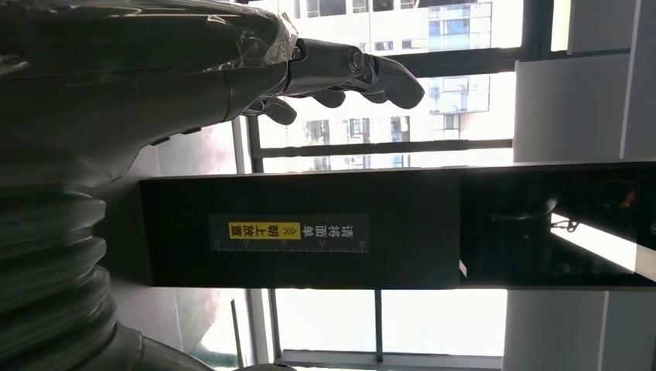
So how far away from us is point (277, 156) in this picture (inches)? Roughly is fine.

It's roughly 112 inches from the lens.

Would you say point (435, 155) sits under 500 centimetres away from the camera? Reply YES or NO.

YES

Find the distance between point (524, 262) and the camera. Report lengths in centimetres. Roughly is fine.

Looks like 41 centimetres.

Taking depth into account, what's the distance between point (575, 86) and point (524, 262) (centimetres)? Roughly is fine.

Roughly 251 centimetres.

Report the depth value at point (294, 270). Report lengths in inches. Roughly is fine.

18 inches.

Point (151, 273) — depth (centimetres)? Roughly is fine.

51 centimetres.

